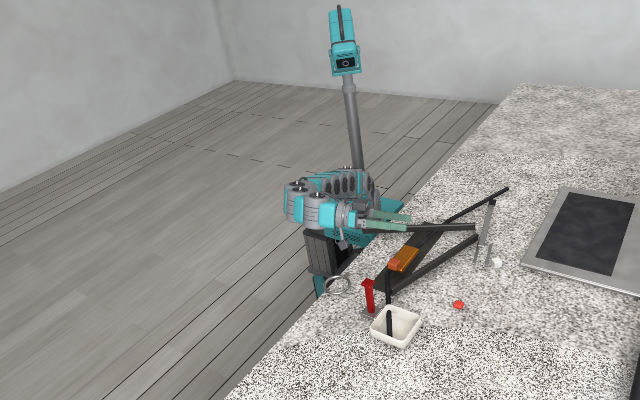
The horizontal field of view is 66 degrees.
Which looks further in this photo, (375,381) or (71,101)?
(71,101)

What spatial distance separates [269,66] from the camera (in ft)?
17.937

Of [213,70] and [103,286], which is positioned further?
[213,70]

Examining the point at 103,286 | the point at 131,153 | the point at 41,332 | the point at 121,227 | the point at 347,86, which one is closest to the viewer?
the point at 347,86

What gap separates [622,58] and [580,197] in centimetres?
252.7

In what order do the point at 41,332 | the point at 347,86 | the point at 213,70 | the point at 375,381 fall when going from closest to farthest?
the point at 375,381, the point at 347,86, the point at 41,332, the point at 213,70

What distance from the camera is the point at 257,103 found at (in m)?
5.069

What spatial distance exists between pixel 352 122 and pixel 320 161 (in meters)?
1.674

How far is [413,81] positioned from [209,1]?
2527mm

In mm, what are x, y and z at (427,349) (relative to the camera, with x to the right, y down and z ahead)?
(247, 344, 1123)

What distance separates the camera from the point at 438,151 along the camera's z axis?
3569 mm

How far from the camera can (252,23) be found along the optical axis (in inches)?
208.50

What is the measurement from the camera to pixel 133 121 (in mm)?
4960

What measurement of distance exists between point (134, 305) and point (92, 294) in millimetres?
319

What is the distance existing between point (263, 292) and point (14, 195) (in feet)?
8.944

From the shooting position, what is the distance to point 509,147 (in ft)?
6.170

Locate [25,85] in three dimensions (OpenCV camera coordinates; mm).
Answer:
(-2465, -959, 4091)

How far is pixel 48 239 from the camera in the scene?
333.0 cm

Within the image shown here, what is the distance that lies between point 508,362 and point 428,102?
3599 millimetres

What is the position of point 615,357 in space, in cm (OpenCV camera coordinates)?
(62.4, 33.3, 103.2)

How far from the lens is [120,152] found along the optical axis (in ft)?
14.703

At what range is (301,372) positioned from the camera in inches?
44.15

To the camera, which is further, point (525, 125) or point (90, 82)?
point (90, 82)
